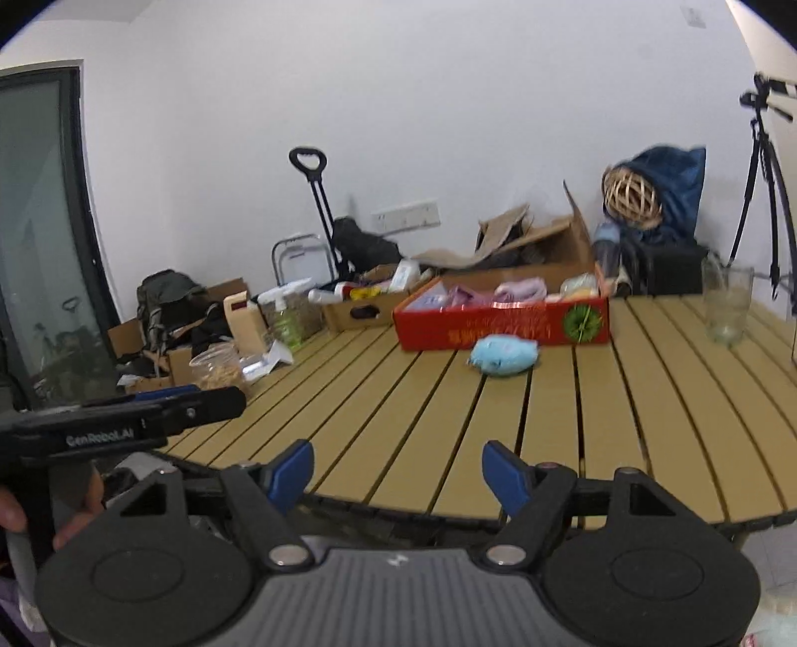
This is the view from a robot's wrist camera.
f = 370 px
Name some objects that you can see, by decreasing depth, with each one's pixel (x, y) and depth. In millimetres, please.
- black backpack: [169, 300]; 1481 mm
- black backpack: [365, 251]; 1132 mm
- woven rattan ball: [628, 197]; 837 mm
- beige plastic bottle: [248, 327]; 784 mm
- pink cloth: [531, 290]; 637 mm
- clear plastic jar: [219, 366]; 557 mm
- red cardboard box: [587, 321]; 453 mm
- light blue cloth bundle: [497, 355]; 452 mm

